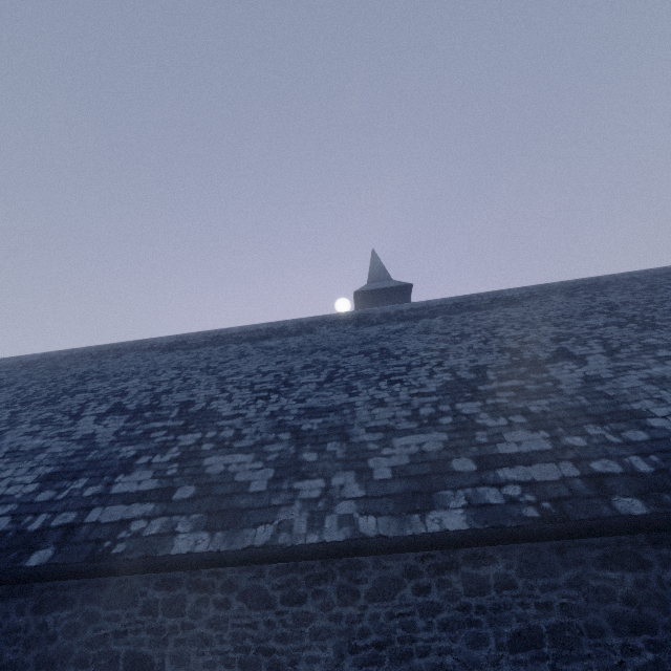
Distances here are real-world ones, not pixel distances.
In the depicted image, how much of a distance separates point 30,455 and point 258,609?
6.20 m

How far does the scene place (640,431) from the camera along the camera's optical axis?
5.20 meters

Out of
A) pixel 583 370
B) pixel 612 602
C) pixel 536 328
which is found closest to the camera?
pixel 612 602

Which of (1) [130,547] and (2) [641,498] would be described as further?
(1) [130,547]

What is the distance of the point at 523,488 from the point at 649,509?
1.33 meters

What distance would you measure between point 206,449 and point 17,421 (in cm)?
600

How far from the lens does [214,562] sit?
4359 mm

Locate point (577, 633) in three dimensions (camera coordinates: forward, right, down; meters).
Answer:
(3.84, 2.77, 3.41)

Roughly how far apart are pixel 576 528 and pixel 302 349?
788 cm

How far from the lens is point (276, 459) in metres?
5.90

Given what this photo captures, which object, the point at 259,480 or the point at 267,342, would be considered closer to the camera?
the point at 259,480

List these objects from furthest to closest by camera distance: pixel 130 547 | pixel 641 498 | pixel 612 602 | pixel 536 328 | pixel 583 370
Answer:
pixel 536 328
pixel 583 370
pixel 130 547
pixel 641 498
pixel 612 602

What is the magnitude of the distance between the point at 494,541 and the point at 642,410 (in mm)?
3748

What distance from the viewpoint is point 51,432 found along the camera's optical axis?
308 inches

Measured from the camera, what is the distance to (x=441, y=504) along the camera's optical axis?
4.56 m

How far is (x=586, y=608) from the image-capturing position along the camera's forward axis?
3.90m

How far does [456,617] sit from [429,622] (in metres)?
0.33

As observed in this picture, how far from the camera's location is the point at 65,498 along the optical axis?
5770 millimetres

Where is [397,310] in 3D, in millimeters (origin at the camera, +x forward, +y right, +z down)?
(12211, 2270, -897)

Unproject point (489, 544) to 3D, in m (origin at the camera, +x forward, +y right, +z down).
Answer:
(4.08, 1.87, 2.54)

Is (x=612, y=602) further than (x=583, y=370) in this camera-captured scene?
No

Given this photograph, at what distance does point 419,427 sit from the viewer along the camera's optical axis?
6113 mm

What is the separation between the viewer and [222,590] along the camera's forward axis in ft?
14.4
